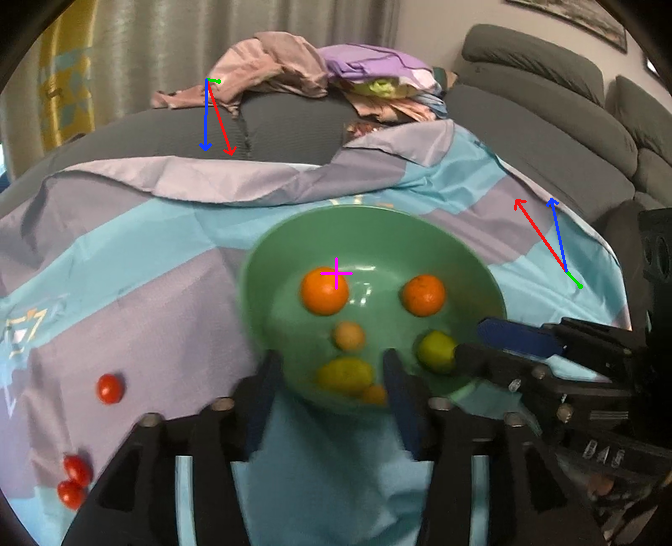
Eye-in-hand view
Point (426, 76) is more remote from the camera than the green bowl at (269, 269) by 8.8 in.
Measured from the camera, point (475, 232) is 16.2 in away.
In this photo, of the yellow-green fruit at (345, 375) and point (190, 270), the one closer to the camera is the yellow-green fruit at (345, 375).
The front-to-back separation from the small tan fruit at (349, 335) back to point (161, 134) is 4.6 in.
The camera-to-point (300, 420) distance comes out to 6.1 in.
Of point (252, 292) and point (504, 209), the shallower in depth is point (252, 292).
